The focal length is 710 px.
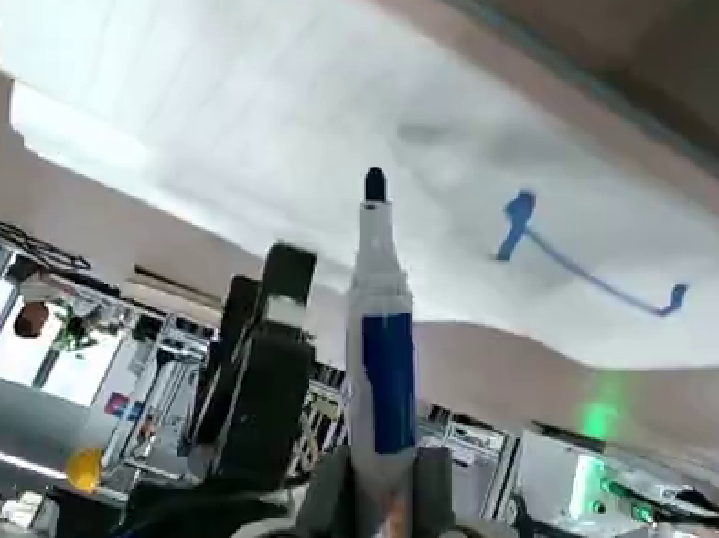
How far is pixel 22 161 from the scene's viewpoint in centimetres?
42.0

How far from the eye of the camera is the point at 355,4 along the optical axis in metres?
0.111

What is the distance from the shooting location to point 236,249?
437 millimetres

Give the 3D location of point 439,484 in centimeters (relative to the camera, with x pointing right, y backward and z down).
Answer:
(1.5, -13.1, 3.9)

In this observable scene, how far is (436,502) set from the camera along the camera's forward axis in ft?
0.407

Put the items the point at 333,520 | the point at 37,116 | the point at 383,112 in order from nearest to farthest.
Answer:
the point at 333,520, the point at 383,112, the point at 37,116

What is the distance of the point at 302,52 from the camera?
133 mm

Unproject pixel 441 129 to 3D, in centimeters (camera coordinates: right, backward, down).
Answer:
(1.7, -14.1, -2.8)

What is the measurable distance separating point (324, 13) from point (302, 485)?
24.3 centimetres

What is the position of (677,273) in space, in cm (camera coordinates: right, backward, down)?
(7.6, -16.3, 0.1)

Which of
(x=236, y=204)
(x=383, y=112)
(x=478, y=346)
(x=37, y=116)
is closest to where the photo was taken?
(x=383, y=112)

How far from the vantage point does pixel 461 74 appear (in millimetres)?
119

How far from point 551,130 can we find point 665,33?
0.099 ft

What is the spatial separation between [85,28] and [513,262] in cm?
12.5

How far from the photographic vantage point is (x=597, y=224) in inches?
6.14

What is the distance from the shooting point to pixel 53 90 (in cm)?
21.4

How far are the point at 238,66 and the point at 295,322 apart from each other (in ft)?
0.579

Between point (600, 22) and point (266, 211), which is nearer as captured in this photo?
point (600, 22)

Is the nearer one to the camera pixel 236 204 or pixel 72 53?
pixel 72 53

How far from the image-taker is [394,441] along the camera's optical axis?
0.466 ft

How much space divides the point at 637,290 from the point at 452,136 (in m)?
0.077

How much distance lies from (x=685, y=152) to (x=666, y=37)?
3.1cm

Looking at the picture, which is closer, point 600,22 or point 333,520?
point 600,22
